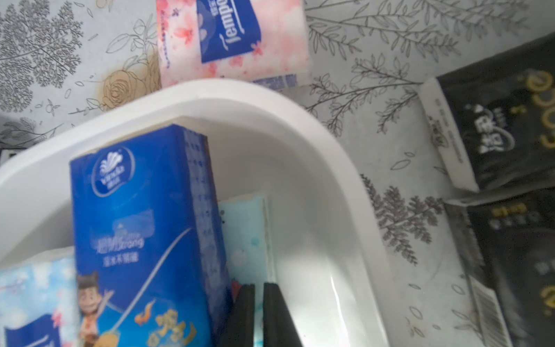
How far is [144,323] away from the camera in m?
0.073

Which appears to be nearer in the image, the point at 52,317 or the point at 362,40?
the point at 52,317

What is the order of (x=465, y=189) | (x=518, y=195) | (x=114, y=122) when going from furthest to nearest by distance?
(x=465, y=189)
(x=518, y=195)
(x=114, y=122)

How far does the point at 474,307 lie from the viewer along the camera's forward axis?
4.73 inches

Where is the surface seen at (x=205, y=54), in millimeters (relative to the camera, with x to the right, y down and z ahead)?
(-34, -52, 105)

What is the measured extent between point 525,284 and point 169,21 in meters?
0.181

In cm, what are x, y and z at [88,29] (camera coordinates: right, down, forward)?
(-13.3, -9.4, 14.9)

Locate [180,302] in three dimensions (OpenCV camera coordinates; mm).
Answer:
(-31, 37, 72)

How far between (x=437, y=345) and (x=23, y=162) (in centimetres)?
19.6

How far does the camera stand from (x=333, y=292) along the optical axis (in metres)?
0.127

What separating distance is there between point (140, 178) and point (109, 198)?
0.014 m

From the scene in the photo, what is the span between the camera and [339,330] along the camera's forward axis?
12.7 cm

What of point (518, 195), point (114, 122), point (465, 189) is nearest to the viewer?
point (114, 122)

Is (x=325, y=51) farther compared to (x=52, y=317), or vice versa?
(x=325, y=51)

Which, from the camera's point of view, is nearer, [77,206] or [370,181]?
[77,206]

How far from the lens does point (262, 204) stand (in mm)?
105

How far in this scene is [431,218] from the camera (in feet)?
0.399

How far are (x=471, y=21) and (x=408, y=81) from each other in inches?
1.42

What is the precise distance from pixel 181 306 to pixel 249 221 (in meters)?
0.040

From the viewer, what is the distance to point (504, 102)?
0.309 feet

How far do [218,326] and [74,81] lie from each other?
0.601 feet

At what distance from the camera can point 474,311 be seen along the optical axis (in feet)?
0.394

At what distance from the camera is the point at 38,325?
85 millimetres
